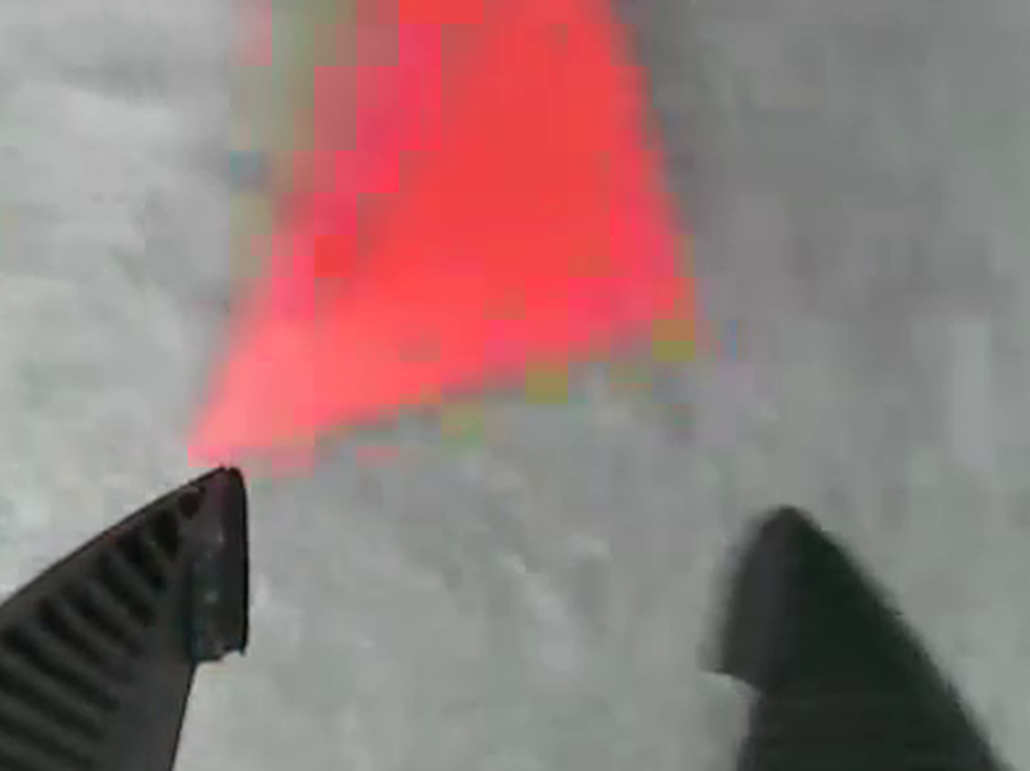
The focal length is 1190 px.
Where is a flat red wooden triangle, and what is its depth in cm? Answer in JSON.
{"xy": [487, 191], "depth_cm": 15.3}
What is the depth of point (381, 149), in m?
0.152
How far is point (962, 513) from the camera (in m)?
0.163
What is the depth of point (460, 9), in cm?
14.7
